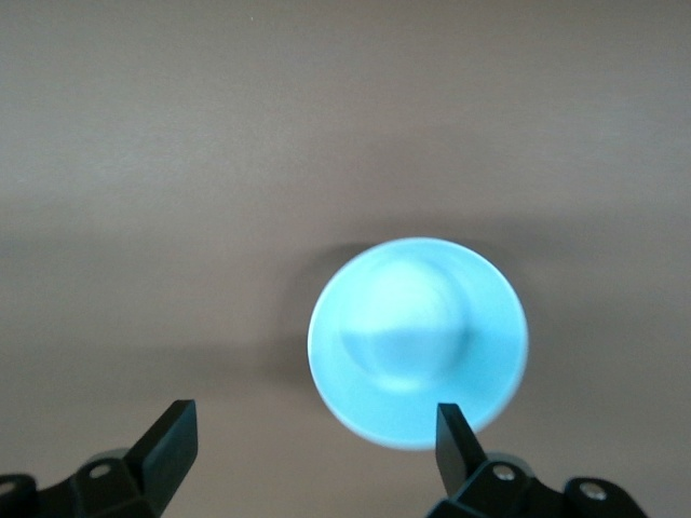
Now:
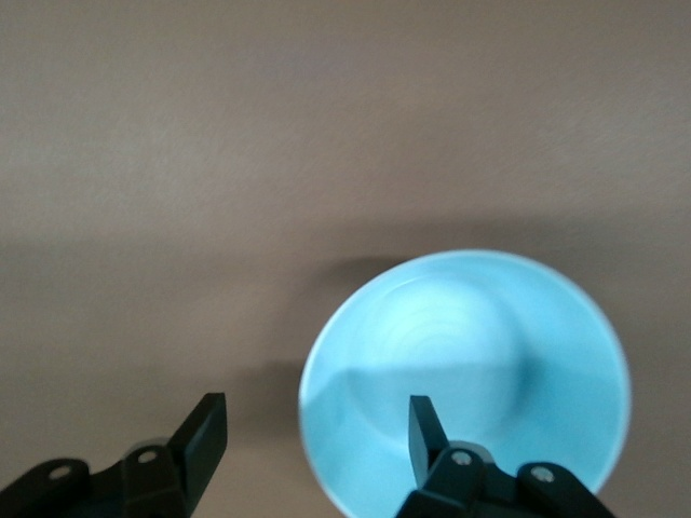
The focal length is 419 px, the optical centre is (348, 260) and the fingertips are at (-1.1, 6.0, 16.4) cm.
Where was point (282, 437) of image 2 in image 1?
[294, 382]
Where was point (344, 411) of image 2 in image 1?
[340, 359]
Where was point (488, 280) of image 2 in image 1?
[439, 262]
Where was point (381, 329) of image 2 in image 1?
[363, 298]
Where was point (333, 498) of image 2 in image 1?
[341, 417]
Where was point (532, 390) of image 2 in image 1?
[468, 347]
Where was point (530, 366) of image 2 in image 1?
[469, 330]
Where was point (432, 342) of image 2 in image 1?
[400, 309]
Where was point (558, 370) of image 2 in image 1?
[486, 334]
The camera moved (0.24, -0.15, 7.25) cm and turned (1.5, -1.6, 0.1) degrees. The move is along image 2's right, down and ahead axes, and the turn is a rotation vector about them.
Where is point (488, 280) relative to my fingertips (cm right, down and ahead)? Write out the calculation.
In image 1: (439, 262)
Lens distortion: small
With the camera's turn undone = (439, 262) rotated by (-1.5, 1.6, -0.1) degrees = (451, 273)
Parallax in x = 451 − 488 = -37 px
Pixels from centre = 451 − 348 = 103 px
Depth = (focal length × move right − pixels from centre × move ahead) ÷ parallax = (419 × 0.24 − 103 × 7.25) ÷ (-37) = (100.56 − 746.75) ÷ (-37) = -646.19 ÷ (-37) = 17.5 cm
Right of the camera = (x − centre x) × depth ÷ focal length = (488 − 348) × 17.5 ÷ 419 = 5.8 cm
Down from the camera = (y − centre y) × depth ÷ focal length = (280 − 260) × 17.5 ÷ 419 = 0.8 cm
Offset = (right, down, depth) − fingertips = (5.8, 0.8, 17.5) − (-1.1, 6.0, 16.4) = (6.9, -5.2, 1.1) cm
Between the fingers? no
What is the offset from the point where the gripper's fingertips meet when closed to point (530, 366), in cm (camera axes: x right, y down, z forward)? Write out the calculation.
In image 1: (469, 330)
Lens distortion: small
With the camera's turn undone = (469, 330) rotated by (-1.5, 1.6, -0.1) degrees = (483, 342)
Parallax in x = 483 − 530 = -47 px
Pixels from centre = 483 − 348 = 135 px
Depth = (focal length × move right − pixels from centre × move ahead) ÷ parallax = (419 × 0.24 − 135 × 7.25) ÷ (-47) = (100.56 − 978.75) ÷ (-47) = -878.19 ÷ (-47) = 18.7 cm
Right of the camera = (x − centre x) × depth ÷ focal length = (530 − 348) × 18.7 ÷ 419 = 8.1 cm
Down from the camera = (y − centre y) × depth ÷ focal length = (366 − 260) × 18.7 ÷ 419 = 4.7 cm
Offset = (right, down, depth) − fingertips = (8.1, 4.7, 18.7) − (-1.1, 6.0, 16.4) = (9.2, -1.3, 2.3) cm
Between the fingers? no
